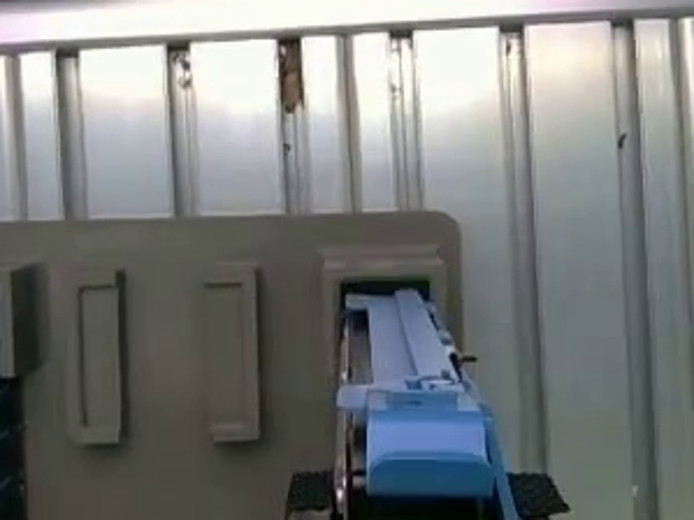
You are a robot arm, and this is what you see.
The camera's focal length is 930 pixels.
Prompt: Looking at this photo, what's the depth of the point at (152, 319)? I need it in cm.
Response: 32.5 cm

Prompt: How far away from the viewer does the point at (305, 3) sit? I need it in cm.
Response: 32.3 cm

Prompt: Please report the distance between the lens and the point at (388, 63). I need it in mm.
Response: 325 mm

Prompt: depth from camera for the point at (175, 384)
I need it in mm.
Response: 327 mm

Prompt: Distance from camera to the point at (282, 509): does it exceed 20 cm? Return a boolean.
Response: true

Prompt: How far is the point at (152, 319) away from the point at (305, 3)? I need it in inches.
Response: 4.9 in

